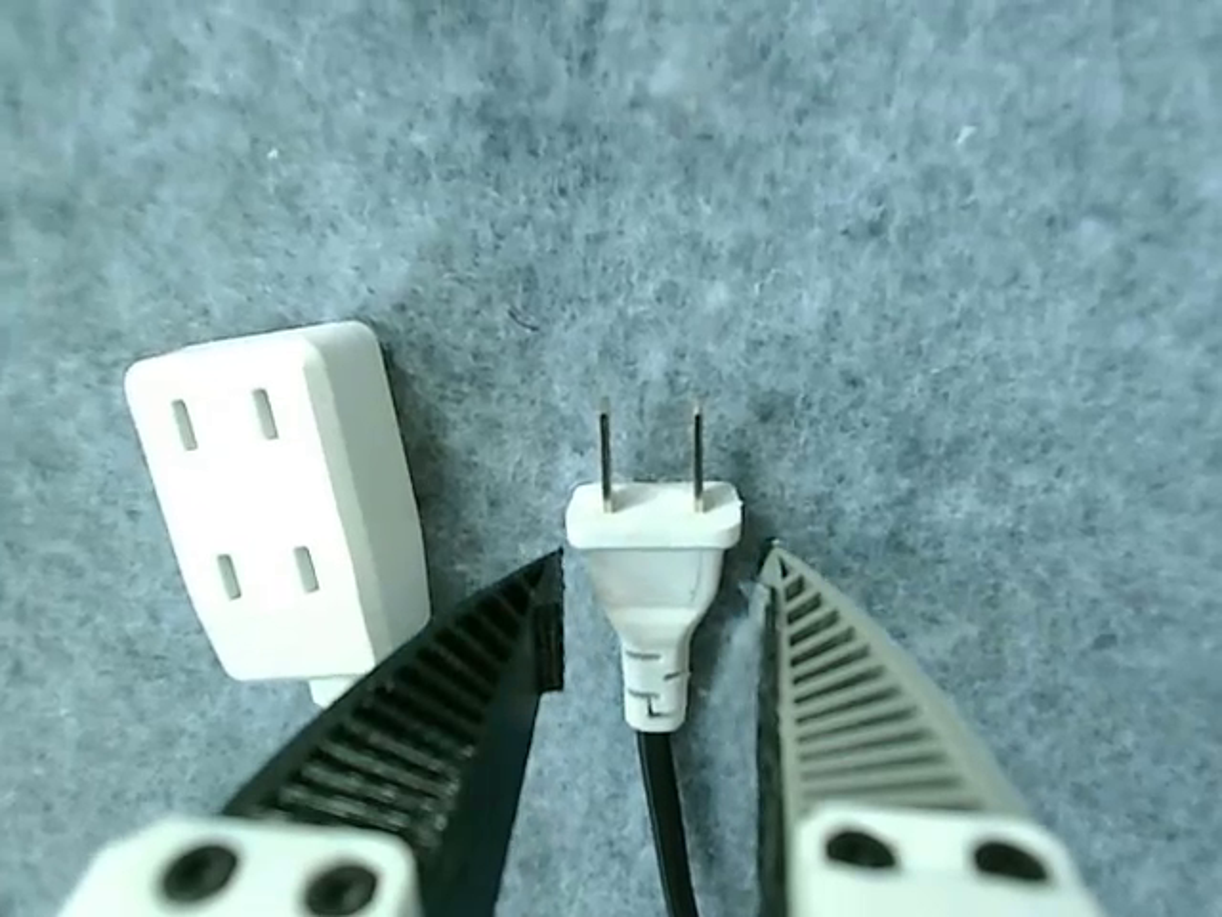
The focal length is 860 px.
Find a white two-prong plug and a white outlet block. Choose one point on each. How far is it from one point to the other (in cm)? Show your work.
White two-prong plug: at (655, 526), depth ≈ 11.9 cm
White outlet block: at (275, 499), depth ≈ 11.4 cm
Gap across the image ≈ 5.1 cm
Depth gap = 11.9 - 11.4 = 0.5 cm
Distance = √(gap across the image² + depth gap²) = √(5.1² + 0.5²) = 5.1 cm
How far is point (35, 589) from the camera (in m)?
0.147
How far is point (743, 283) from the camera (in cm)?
11.9
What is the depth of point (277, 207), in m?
0.124
